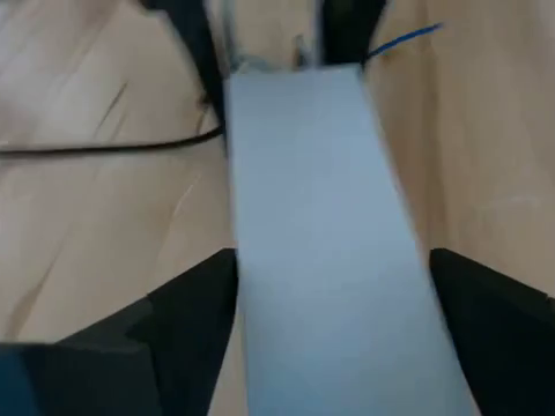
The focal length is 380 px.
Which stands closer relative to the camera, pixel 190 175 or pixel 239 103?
pixel 239 103

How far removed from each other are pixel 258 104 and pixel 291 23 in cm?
15.4

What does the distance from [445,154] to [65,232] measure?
0.600 ft

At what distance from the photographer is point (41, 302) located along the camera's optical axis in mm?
156

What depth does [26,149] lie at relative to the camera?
0.665 ft

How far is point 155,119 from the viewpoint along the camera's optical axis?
20.8 centimetres

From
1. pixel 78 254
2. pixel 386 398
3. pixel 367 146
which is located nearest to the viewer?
pixel 386 398

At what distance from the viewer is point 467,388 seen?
0.082 meters

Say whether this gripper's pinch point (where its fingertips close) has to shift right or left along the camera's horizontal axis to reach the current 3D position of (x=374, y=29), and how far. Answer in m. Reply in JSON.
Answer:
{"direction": "right", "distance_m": 0.020}

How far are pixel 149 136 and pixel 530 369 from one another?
18.9 cm

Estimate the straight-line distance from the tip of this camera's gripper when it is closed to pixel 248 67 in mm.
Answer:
85

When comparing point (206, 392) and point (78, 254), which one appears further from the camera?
point (78, 254)

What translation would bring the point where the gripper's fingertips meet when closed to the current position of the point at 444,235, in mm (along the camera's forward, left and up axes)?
(51, -55, 7)

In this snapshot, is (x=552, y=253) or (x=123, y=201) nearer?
(x=552, y=253)

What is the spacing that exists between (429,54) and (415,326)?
0.195m

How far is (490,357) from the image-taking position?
0.076 metres

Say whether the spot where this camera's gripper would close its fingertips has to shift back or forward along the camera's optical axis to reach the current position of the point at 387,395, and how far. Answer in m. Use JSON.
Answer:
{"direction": "back", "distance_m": 0.027}

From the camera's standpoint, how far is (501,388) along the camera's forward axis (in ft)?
0.238

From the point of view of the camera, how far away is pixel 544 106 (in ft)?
0.646

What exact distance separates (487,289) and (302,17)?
0.759ft

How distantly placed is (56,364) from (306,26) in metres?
0.253

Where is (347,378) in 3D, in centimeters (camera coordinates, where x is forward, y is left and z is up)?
(8.4, -1.6, -3.8)

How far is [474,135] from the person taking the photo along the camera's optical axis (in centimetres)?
18.9

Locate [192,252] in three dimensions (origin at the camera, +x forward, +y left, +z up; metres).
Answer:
(0.163, 0.036, -0.019)

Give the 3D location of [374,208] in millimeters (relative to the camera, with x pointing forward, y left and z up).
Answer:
(106, -28, 0)

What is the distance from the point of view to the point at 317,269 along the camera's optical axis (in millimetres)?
98

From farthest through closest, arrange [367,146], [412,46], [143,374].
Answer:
[412,46] > [367,146] > [143,374]
